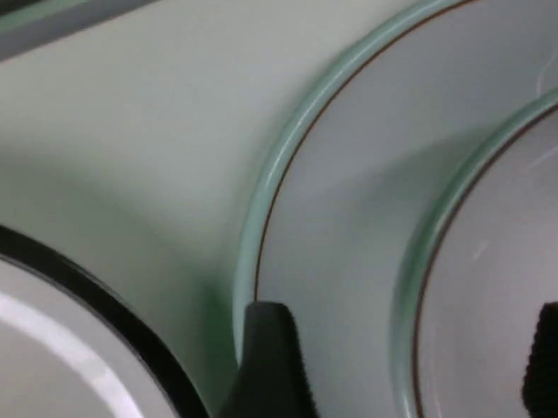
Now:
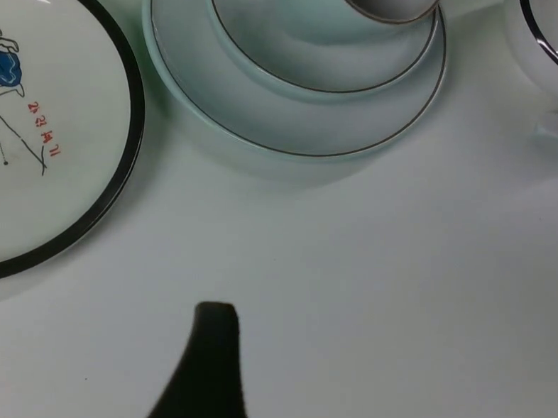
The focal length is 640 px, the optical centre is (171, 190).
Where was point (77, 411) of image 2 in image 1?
out of view
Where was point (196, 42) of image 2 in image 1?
[374, 379]
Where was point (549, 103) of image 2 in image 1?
out of view
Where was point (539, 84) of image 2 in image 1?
out of view
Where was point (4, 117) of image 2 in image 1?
out of view
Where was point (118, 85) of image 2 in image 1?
out of view
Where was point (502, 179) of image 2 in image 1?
out of view
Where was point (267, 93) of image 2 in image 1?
out of view
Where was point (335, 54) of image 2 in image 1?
out of view
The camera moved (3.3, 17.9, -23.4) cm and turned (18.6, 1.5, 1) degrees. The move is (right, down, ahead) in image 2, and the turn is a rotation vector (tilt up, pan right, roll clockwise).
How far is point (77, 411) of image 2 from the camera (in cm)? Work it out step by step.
Same point in image 1: out of view, so can't triangulate
Depth by eye ≈ 30.5 cm
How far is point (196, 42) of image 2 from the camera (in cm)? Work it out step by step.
Same point in image 1: (374, 379)
Lens distortion: small
With the camera's turn undone = (374, 379) rotated by (-18.6, -1.5, -1) degrees = (394, 631)
Shift in y = 631 − 42 = 589 px
Pixels from centre = 631 − 190 = 441 px
Depth = (focal length × move down − pixels from centre × move ahead) / shift = (640 × 17.9 − 441 × (-23.4)) / 589 = (11456 − (-10319.4)) / 589 = 21775.4 / 589 = 37.0 cm
